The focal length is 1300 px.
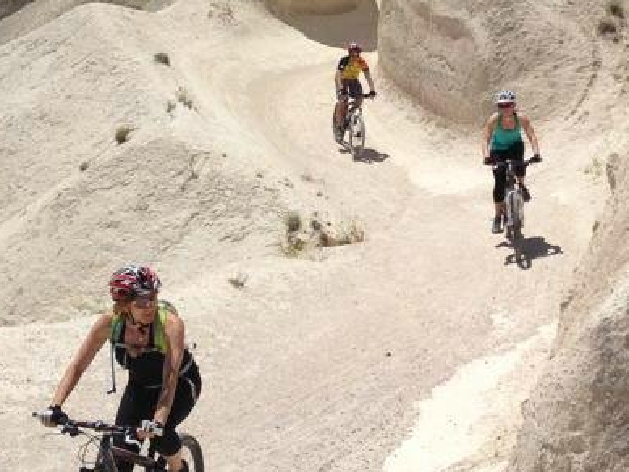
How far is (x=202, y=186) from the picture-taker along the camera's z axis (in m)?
14.5

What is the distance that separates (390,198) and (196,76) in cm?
409

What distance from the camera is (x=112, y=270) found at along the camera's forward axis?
13577 mm

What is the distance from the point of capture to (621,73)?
56.6ft

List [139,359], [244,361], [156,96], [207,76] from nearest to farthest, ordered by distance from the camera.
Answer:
1. [139,359]
2. [244,361]
3. [156,96]
4. [207,76]

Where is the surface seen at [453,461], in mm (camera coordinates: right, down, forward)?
(847, 1363, 7949)

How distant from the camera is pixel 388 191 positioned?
16.7 metres

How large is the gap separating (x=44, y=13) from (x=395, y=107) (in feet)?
38.8

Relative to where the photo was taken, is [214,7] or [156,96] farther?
[214,7]

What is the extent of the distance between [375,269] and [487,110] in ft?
18.2

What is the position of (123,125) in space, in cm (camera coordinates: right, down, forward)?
(-235, -138, 1629)

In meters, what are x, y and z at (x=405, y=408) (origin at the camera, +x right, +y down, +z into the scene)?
(0.64, 1.21, 9.22)

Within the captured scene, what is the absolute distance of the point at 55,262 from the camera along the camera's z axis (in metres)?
14.2

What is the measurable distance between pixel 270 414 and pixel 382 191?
24.4ft

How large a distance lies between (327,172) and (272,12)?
836 centimetres

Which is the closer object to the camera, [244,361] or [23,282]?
[244,361]

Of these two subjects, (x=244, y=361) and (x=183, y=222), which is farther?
(x=183, y=222)

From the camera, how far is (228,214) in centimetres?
1400

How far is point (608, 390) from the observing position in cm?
671

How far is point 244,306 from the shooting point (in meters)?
11.9

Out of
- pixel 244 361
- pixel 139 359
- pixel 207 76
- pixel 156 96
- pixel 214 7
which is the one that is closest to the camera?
pixel 139 359

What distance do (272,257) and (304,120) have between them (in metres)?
6.89

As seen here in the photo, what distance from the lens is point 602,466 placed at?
6.63 metres
